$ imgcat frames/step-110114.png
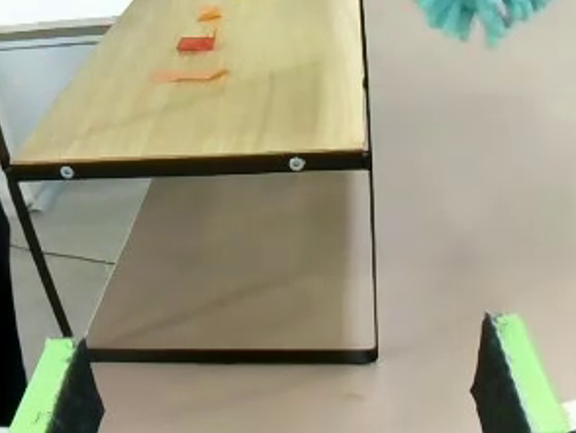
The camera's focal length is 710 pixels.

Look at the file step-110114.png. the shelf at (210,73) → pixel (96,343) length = 204 millimeters
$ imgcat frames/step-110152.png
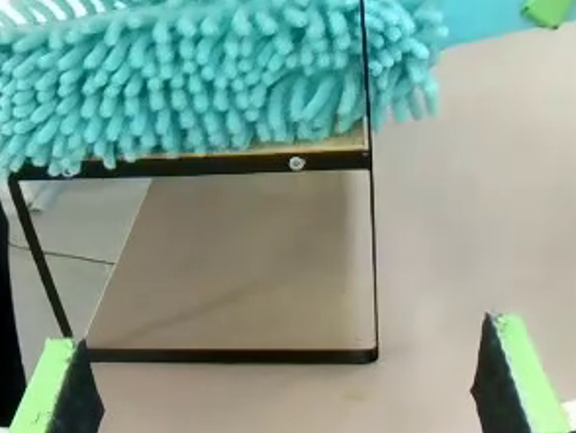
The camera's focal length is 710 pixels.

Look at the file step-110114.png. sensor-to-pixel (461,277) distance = 509 millimeters
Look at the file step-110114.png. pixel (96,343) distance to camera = 483 millimeters
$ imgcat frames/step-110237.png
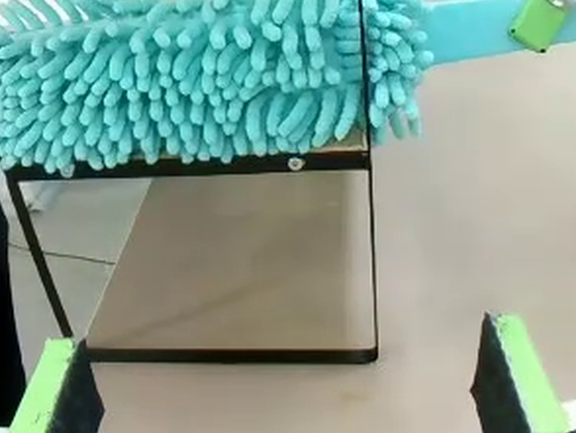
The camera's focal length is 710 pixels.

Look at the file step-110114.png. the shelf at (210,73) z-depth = 447 millimeters
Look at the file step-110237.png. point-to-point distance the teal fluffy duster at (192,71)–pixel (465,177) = 343 millimeters
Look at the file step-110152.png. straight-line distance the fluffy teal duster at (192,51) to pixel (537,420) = 264 millimeters
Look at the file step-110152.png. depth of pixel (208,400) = 435 millimeters
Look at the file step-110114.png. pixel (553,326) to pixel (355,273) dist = 150 millimeters
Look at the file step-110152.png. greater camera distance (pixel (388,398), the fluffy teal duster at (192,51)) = pixel (388,398)
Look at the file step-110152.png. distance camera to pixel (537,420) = 108 millimeters
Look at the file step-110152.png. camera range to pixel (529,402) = 113 millimeters
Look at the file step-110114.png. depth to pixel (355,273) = 526 millimeters
